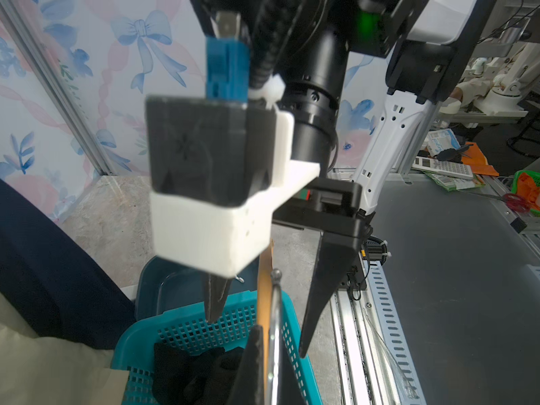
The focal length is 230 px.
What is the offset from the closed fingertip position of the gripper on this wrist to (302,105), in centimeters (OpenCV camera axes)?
(2.1, -11.2, 5.7)

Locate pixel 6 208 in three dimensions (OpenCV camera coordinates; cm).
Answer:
(-20.8, 0.4, 18.0)

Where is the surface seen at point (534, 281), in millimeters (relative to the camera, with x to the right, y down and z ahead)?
(588, 165, 496)

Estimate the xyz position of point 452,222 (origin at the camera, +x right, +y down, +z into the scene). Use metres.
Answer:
(0.498, 0.052, 0.613)

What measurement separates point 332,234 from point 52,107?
841 mm

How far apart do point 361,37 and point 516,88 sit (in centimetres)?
134.7

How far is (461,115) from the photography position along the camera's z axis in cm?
100.8

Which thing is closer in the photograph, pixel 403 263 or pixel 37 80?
pixel 403 263

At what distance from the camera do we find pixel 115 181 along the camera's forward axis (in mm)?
736

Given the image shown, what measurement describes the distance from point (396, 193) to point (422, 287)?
0.293 metres

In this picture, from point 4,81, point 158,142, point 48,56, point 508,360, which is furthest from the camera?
point 48,56

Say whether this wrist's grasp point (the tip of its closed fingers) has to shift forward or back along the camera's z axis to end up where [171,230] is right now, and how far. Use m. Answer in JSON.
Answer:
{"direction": "back", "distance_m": 0.030}

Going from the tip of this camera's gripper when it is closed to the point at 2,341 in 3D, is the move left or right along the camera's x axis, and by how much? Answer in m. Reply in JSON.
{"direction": "left", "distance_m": 0.200}

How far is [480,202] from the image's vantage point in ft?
2.186

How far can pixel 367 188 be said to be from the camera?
16.04 inches

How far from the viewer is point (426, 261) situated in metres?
0.533

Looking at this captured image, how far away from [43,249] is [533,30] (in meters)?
1.165

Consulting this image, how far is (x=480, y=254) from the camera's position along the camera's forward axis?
543mm

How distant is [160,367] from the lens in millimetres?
340

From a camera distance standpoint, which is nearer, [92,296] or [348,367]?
[92,296]

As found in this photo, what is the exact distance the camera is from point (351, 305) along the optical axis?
1.544 feet

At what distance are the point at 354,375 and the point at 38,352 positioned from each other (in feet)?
1.400

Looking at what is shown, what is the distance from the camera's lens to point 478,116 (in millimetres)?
1017

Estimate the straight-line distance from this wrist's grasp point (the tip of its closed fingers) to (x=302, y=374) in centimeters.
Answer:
27.2

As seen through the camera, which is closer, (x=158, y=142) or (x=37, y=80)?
(x=158, y=142)

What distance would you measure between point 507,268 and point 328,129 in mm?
652

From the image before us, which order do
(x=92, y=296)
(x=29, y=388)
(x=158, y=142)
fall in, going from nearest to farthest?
(x=158, y=142), (x=29, y=388), (x=92, y=296)
